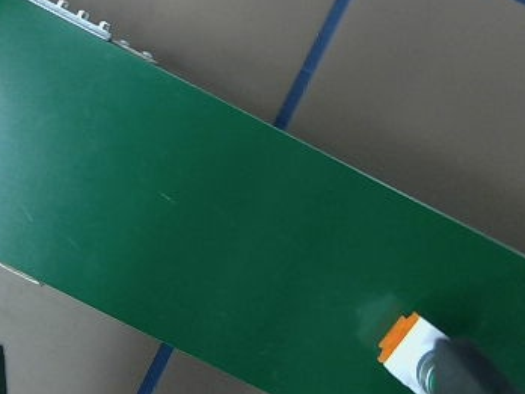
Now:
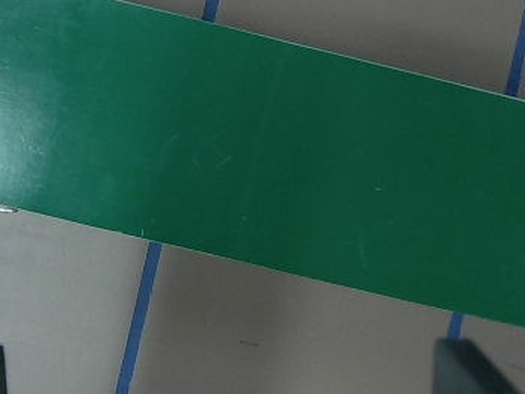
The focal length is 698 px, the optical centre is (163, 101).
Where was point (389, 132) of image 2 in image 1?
[453, 297]
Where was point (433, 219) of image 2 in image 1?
out of view
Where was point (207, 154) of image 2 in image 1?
[258, 275]
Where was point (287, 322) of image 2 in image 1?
out of view
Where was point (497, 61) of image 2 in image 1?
out of view
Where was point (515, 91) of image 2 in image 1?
out of view
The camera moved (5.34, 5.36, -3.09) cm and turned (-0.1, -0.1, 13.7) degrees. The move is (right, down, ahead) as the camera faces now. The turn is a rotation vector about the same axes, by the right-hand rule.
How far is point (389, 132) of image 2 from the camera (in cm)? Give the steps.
Same point in image 1: (453, 297)
Lens distortion: small
With the camera's turn undone = (453, 297) rotated by (0.1, 0.1, -13.7) degrees = (492, 221)
Shift in x = 492 - 389 = 103 px
Pixels from centre = 492 - 163 = 329 px
Depth = (focal length * move right - pixels from centre * move ahead) / shift = (698 * 5.34 - 329 * (-3.09)) / 103 = (3727.32 - (-1016.61)) / 103 = 4743.93 / 103 = 46.1 cm
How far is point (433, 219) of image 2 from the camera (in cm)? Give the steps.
Same point in image 1: out of view, so can't triangulate
Depth by eye ≈ 46.3 cm
